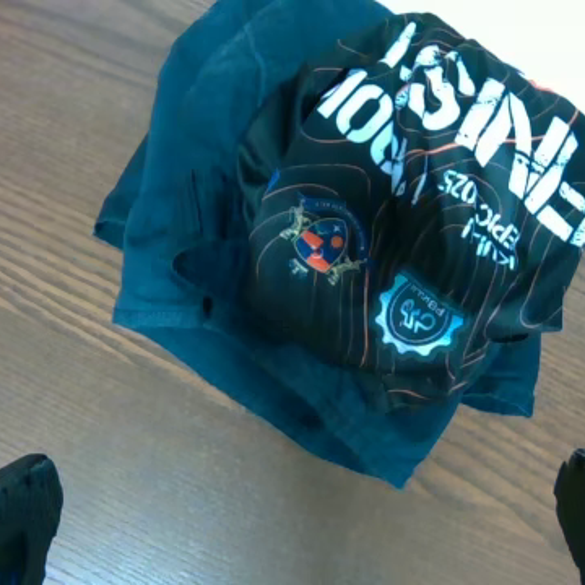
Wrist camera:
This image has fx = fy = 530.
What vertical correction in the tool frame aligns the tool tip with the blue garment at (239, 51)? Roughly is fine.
In the wrist camera image, the vertical offset of the blue garment from the gripper's pointing line is 6 cm up.
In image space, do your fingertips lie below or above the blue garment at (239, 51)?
The fingertips appear below the blue garment at (239, 51) in the picture.
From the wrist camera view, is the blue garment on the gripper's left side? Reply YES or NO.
YES
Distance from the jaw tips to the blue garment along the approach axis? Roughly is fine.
Depth-wise, along the approach, the blue garment lies in front of the fingers by 30 cm.
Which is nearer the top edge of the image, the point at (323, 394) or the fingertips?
The point at (323, 394) is nearer the top of the image than the fingertips.
